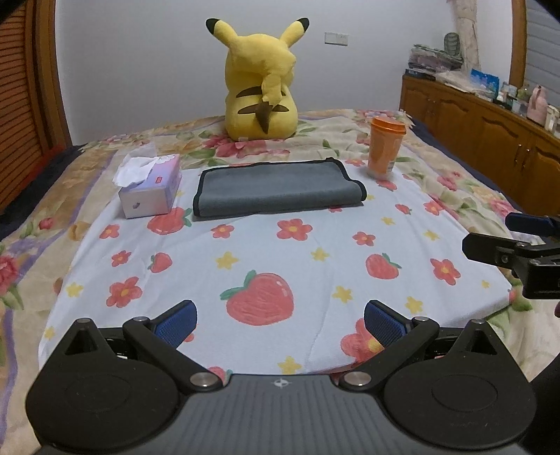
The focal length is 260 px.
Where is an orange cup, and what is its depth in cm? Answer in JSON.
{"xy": [385, 149], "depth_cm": 50.5}
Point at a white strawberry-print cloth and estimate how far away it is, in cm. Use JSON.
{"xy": [280, 266], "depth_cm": 33.9}
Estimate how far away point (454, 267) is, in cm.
33.8
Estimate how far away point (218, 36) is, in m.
0.663
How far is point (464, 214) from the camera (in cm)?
48.2
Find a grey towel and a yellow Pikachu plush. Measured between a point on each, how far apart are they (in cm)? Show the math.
Grey towel: pixel (278, 191), depth ≈ 45.3 cm
Yellow Pikachu plush: pixel (261, 81), depth ≈ 66.9 cm
Offset across the image ≈ 39.5 cm
Depth offset = 66.9 - 45.3 = 21.6 cm
Straight-line distance = √(offset across the image² + depth offset²) = √(39.5² + 21.6²) = 45.0 cm
